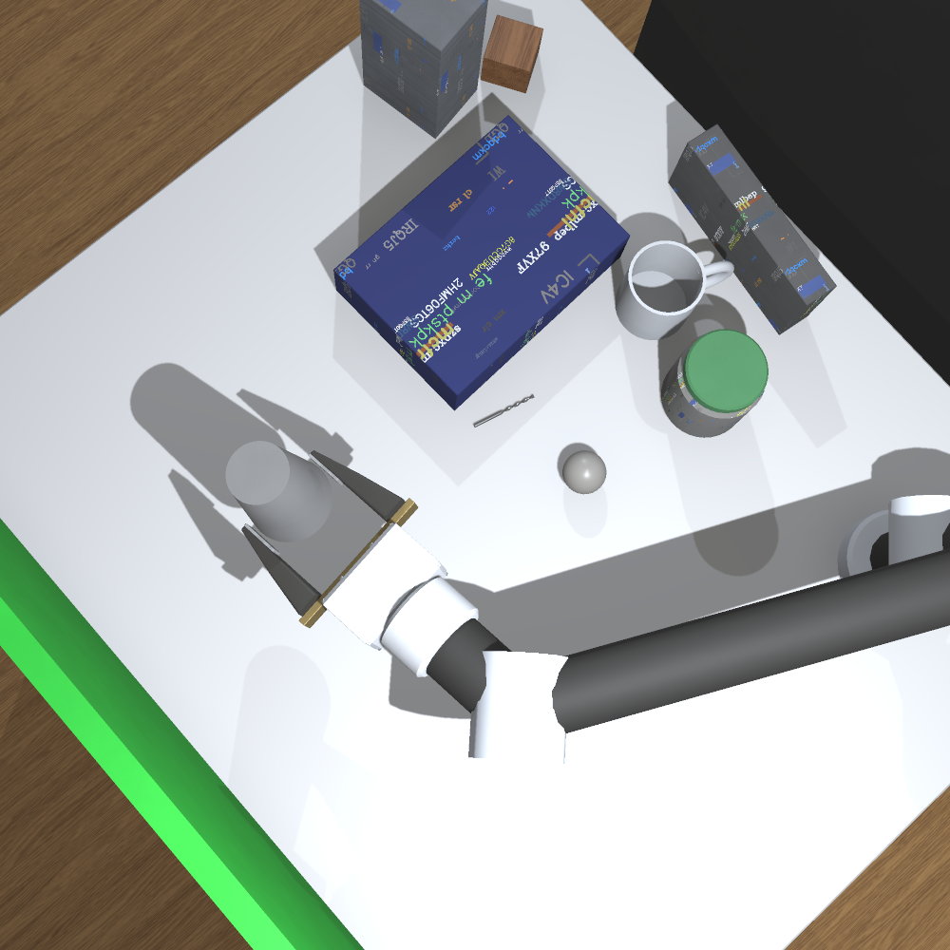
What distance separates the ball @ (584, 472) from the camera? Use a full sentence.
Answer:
The distance between the camera and the ball @ (584, 472) comes out to 1.23 meters.
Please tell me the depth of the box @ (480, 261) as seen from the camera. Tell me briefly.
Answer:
The scene depth at the box @ (480, 261) is 1.24 meters.
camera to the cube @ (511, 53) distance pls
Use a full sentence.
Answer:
Looking through the camera, the cube @ (511, 53) is about 1.29 meters away.
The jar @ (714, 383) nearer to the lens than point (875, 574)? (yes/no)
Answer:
no
